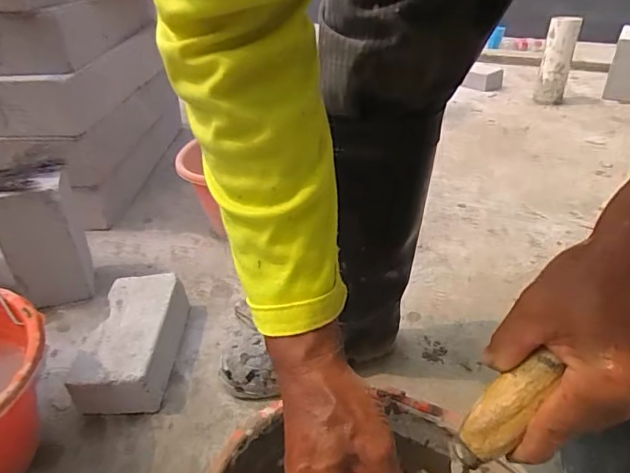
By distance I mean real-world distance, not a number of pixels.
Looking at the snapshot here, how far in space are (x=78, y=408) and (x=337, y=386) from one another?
1.453ft

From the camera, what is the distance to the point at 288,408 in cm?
30.0

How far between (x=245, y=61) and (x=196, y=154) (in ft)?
2.054

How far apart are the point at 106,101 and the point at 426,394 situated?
79.7cm

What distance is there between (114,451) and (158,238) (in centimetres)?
44.7

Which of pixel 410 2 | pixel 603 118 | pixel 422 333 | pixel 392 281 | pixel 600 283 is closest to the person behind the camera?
pixel 600 283

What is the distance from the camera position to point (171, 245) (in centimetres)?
89.2

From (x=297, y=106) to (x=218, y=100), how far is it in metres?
0.049

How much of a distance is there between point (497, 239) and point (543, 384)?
0.684 m

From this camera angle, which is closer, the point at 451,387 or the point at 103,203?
the point at 451,387

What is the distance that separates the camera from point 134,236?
93.6 cm

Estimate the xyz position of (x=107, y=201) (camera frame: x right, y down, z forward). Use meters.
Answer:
(-0.418, -0.070, 0.954)

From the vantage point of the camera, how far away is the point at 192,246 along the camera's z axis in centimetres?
88.8

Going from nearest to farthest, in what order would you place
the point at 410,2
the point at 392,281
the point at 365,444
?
1. the point at 365,444
2. the point at 410,2
3. the point at 392,281

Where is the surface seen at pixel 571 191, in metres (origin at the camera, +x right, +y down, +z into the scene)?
(0.585, -0.102, 1.112)

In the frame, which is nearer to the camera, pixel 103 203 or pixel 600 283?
pixel 600 283

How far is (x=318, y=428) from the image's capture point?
0.280 m

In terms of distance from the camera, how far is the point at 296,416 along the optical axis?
11.46 inches

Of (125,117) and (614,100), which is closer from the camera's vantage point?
(125,117)

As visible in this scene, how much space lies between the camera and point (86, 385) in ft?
1.822

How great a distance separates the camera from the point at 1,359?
579mm

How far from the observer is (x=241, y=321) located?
71.2 cm

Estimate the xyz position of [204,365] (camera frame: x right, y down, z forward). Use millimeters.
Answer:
(-150, 175, 648)
